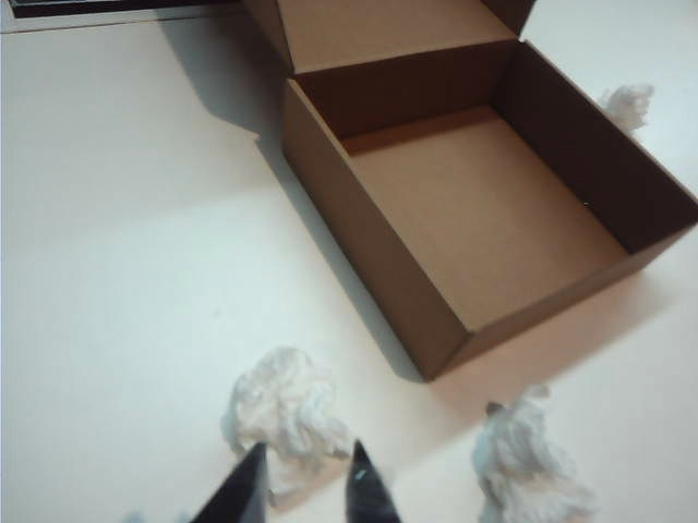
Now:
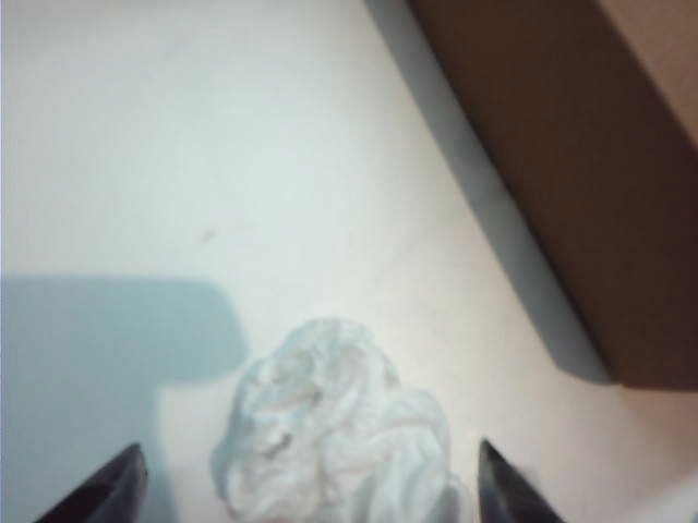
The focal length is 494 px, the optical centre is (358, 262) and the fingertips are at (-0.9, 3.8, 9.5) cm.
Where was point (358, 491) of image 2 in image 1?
[295, 409]
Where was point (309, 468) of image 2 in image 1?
[273, 403]
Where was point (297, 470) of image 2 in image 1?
[266, 405]
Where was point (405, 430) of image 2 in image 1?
[315, 383]
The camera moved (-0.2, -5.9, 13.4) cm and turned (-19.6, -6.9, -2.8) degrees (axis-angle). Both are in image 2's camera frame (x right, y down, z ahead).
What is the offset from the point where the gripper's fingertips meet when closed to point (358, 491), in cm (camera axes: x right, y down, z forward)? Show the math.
Match in image 1: (295, 409)
Lens distortion: small
Corrected for the turn = (295, 409) rotated by (19.6, 6.9, 2.8) degrees = (354, 234)
Shift in y = 234 − 491 = -257 px
Pixels from centre = 234 − 262 = -28 px
Depth = (focal length × move down − pixels from centre × move ahead) / shift = (494 × (-5.9) − (-28) × 13.4) / (-257) = (-2914.6 − (-375.2)) / (-257) = -2539.4 / (-257) = 9.9 cm
Right of the camera = (x − centre x) × depth / focal length = (358 − 358) × 9.9 / 494 = 0.0 cm
Down from the camera = (y − centre y) × depth / focal length = (491 − 262) × 9.9 / 494 = 4.6 cm
Offset = (right, down, depth) − fingertips = (0.0, 4.6, 9.9) − (-0.9, 3.8, 9.5) = (0.9, 0.8, 0.4) cm
Between the fingers? yes
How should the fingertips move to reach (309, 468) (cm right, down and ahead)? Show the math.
Match in image 1: (273, 403)
Lens distortion: small
Corrected for the turn = (273, 403) rotated by (19.6, 6.9, 2.8) degrees = (333, 227)
Shift in y = 227 − 468 = -241 px
Pixels from centre = 227 − 262 = -35 px
Depth = (focal length × move down − pixels from centre × move ahead) / shift = (494 × (-5.9) − (-35) × 13.4) / (-241) = (-2914.6 − (-469)) / (-241) = -2445.6 / (-241) = 10.1 cm
Right of the camera = (x − centre x) × depth / focal length = (309 − 358) × 10.1 / 494 = -1.0 cm
Down from the camera = (y − centre y) × depth / focal length = (468 − 262) × 10.1 / 494 = 4.2 cm
Offset = (right, down, depth) − fingertips = (-1.0, 4.2, 10.1) − (-0.9, 3.8, 9.5) = (-0.1, 0.4, 0.6) cm
Between the fingers? yes
